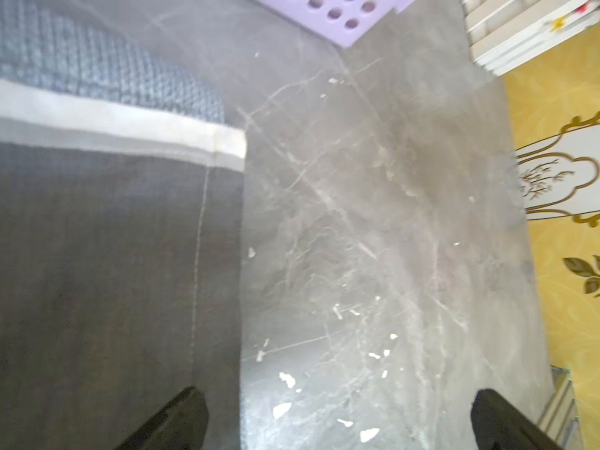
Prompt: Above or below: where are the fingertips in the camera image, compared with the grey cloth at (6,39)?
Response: below

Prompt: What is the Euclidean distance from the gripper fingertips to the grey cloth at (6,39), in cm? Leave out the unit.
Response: 16.6

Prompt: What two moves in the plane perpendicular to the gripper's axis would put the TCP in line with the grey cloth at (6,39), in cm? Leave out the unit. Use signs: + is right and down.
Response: -11.6, -10.4

